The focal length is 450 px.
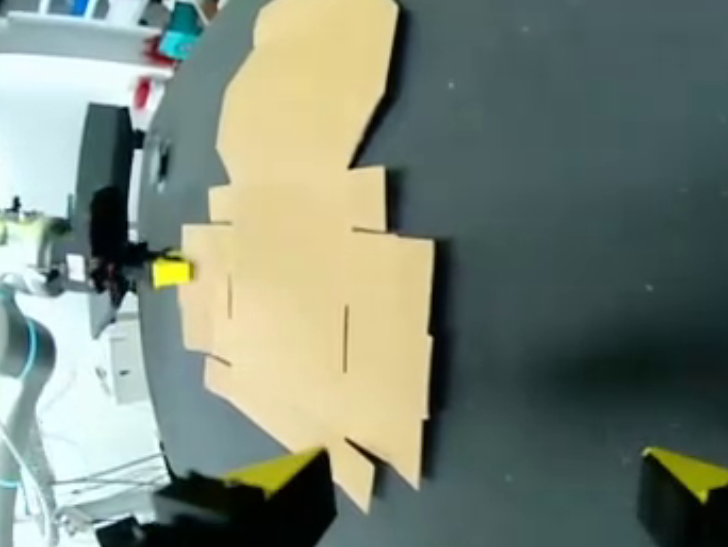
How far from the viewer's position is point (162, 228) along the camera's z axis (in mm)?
663

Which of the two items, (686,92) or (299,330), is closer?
(686,92)

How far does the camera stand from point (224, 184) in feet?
1.491

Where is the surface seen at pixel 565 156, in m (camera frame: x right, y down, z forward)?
(0.084, -0.052, 0.173)

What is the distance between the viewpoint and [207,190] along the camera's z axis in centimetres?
49.6

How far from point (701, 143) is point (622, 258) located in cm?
5.7

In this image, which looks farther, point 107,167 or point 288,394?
point 107,167

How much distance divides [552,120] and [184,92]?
628 millimetres

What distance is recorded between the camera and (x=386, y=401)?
0.847 feet

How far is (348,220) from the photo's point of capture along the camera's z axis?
0.282 metres

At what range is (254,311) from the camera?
39.1cm

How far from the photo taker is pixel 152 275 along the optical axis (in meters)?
0.447

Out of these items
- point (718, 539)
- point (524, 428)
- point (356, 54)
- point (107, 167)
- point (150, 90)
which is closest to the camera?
point (718, 539)

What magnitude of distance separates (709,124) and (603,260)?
0.072 m

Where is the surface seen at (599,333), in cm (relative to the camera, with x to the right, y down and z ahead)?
(9.5, 2.4, 16.2)

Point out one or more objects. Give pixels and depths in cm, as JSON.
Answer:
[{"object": "flat box", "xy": [311, 275], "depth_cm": 31.6}]

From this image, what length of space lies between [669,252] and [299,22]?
0.348 metres

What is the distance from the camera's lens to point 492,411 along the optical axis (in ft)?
0.666
